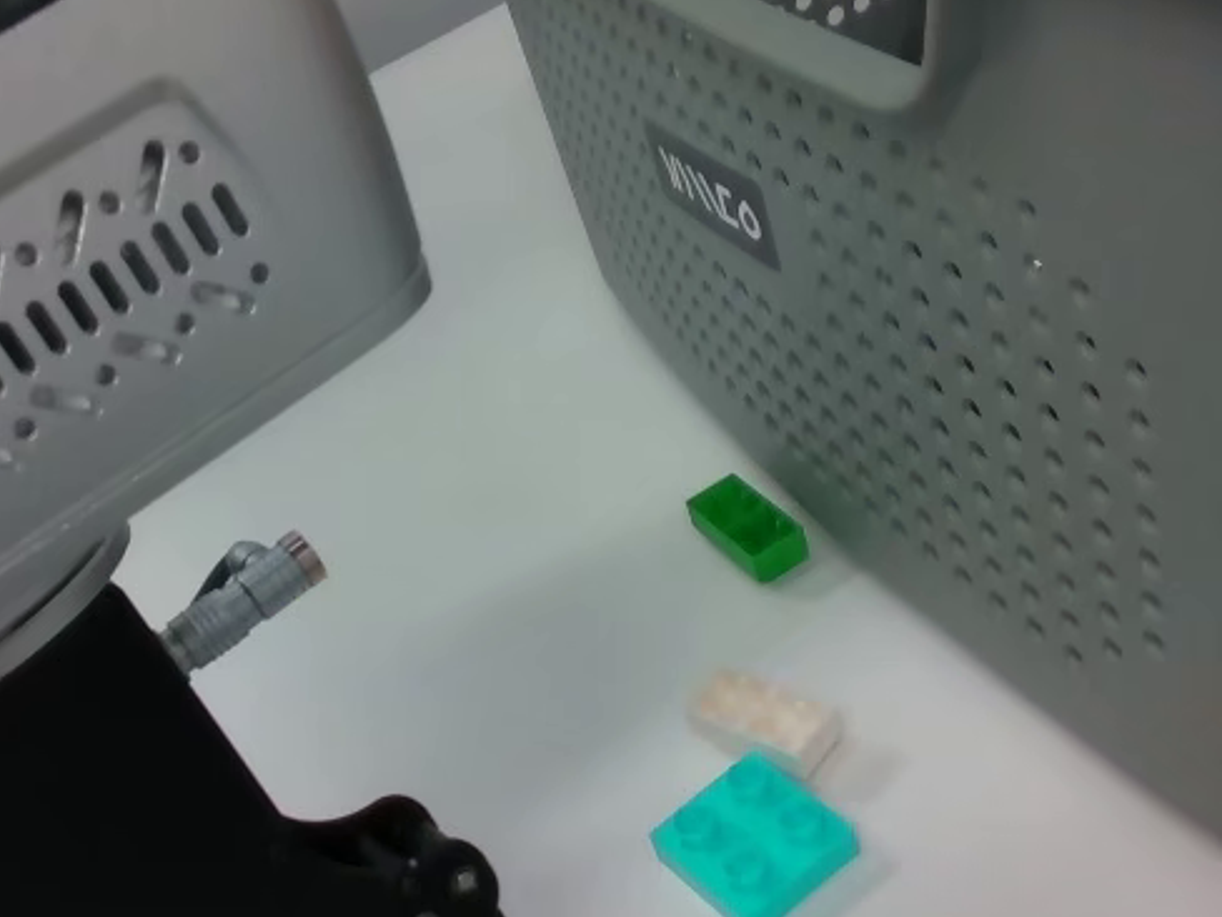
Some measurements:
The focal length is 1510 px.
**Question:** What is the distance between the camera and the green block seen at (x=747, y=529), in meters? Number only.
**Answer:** 0.389

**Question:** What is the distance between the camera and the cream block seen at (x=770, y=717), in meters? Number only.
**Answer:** 0.347

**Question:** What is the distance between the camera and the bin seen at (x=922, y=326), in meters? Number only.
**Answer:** 0.276

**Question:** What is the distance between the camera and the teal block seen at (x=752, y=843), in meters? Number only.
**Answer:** 0.322

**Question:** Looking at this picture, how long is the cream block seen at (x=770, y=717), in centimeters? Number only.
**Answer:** 3.5

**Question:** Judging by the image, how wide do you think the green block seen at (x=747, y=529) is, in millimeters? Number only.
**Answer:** 18

